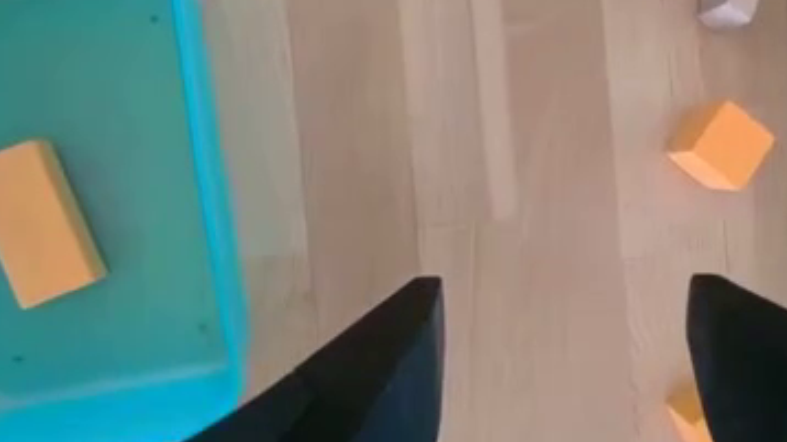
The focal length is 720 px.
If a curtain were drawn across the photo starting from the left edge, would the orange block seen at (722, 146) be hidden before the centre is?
no

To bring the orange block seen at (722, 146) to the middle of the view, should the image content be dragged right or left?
left

